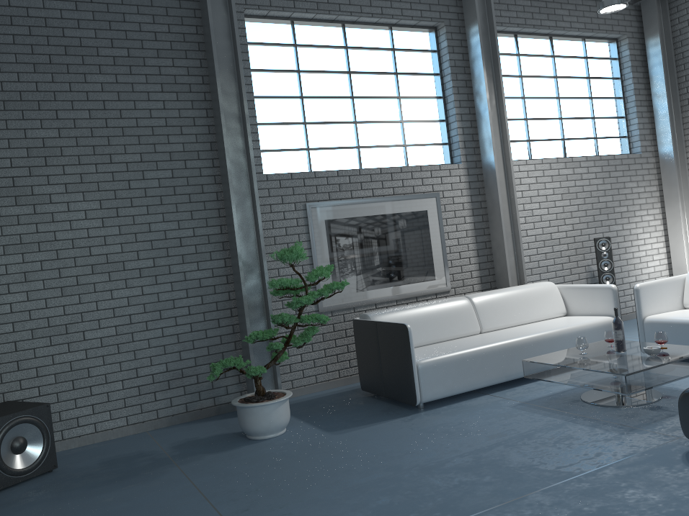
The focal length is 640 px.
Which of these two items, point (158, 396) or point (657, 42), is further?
point (657, 42)

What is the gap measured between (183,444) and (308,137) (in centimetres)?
302

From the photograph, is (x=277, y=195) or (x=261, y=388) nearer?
(x=261, y=388)

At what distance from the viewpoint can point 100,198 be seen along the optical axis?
16.6ft

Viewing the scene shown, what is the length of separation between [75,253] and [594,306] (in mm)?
4493

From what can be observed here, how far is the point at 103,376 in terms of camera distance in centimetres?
501

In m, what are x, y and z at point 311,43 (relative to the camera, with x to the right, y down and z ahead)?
(-0.32, -2.08, 6.17)

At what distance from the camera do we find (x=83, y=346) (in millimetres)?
4958

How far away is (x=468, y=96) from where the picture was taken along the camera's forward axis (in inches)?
266

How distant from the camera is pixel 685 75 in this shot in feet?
25.7

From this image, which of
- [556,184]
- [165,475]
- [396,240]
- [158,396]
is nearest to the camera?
[165,475]

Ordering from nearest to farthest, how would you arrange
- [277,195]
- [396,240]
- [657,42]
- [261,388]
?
[261,388] < [277,195] < [396,240] < [657,42]

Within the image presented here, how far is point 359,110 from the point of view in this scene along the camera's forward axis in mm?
6372

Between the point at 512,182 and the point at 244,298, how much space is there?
122 inches

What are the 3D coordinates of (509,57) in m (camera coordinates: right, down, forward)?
(1.89, -2.30, 7.29)

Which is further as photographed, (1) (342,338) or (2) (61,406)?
(1) (342,338)

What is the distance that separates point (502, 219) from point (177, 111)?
333cm

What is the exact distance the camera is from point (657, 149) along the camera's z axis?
8.08 m

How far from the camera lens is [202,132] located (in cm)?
545

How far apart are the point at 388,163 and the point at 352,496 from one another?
392cm

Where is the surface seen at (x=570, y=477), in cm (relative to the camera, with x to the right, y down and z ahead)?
(112, 109, 317)

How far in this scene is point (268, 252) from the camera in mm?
5667

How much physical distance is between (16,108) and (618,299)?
5.18 m
